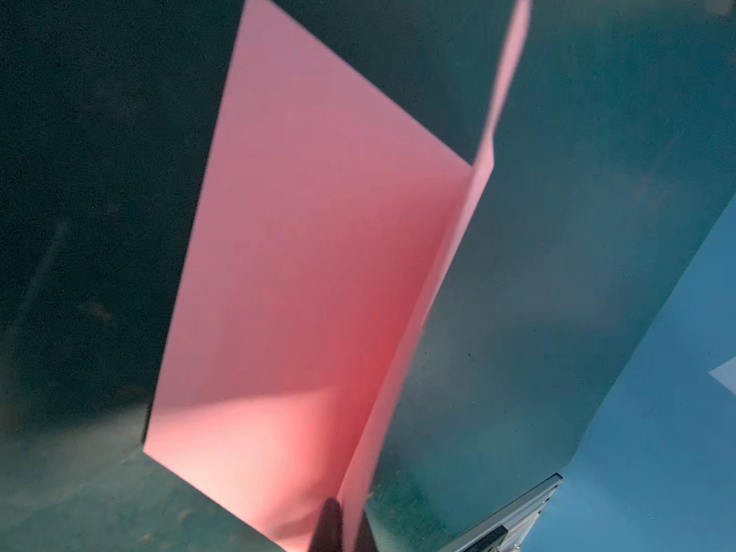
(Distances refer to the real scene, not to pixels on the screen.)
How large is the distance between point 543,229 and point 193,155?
6.79 inches

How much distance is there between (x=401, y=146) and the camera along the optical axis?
0.354ft

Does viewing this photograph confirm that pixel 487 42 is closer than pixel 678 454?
Yes

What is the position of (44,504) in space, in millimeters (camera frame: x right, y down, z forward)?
(-83, 54, 78)

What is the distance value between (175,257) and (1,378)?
0.041 m

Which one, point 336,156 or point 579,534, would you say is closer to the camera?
point 336,156

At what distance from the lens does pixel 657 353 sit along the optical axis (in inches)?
19.78

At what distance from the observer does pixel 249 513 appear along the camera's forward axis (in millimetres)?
128

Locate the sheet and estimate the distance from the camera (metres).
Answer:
[308,269], 0.102 metres

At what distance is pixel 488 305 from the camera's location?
0.184m

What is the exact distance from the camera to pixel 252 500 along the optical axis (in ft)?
0.414

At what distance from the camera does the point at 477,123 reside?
0.410 ft

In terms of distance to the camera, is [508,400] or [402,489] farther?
[508,400]

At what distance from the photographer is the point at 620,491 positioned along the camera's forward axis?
52.1 cm

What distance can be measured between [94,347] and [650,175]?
0.323 meters

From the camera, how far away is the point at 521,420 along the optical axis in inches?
12.29

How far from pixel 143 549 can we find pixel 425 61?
0.549 ft

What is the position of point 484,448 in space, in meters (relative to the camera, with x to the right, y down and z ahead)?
(0.094, 0.132, 0.280)
